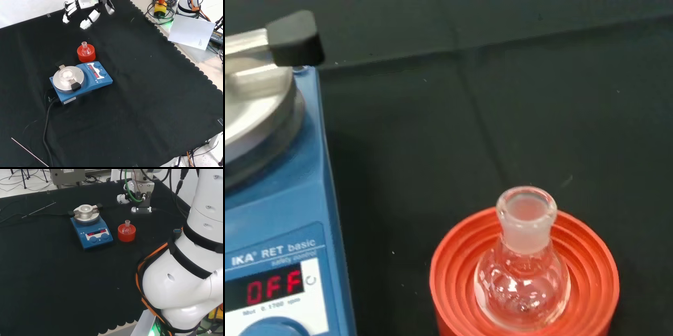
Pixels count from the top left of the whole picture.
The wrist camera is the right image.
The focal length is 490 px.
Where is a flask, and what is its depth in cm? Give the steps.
Location: (525, 269)
Endpoints: (521, 186), (521, 331)
Size in the image = 331 - 186 = 145 px
True size ≈ 7.1 cm
Depth = focal length · true size / size in the image = 490 · 7.1 / 145 = 24.0 cm
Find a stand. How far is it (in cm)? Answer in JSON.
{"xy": [454, 322], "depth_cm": 23.3}
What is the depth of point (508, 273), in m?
0.23
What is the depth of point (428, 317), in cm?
28.6
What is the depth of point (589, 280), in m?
0.25
